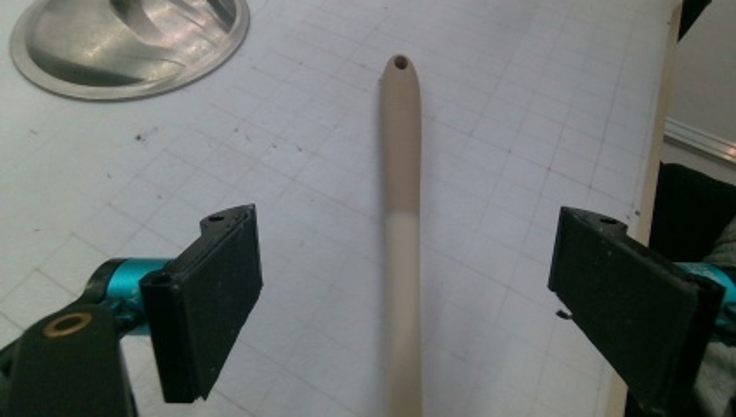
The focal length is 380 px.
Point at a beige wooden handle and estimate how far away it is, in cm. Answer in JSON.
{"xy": [400, 86], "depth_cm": 22.3}
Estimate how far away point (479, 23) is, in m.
0.28
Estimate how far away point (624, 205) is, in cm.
20.5
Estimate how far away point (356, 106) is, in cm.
22.9
